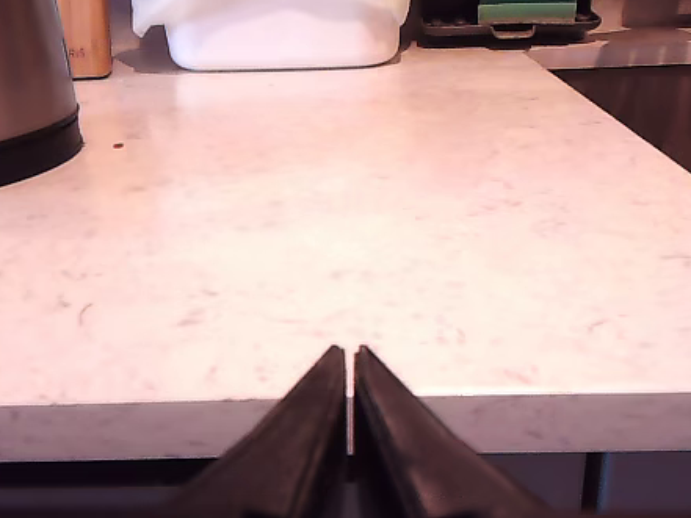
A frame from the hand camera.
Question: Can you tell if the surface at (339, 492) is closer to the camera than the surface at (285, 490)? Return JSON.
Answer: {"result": false}

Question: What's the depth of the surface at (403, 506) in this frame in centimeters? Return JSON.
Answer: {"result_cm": 8.4}

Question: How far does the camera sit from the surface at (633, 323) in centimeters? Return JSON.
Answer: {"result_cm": 22.1}

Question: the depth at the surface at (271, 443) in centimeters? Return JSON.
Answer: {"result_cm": 9.5}

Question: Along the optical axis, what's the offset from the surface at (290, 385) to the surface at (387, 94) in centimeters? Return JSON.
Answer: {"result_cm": 36.4}

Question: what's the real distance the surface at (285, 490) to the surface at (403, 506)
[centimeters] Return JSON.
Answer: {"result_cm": 1.4}

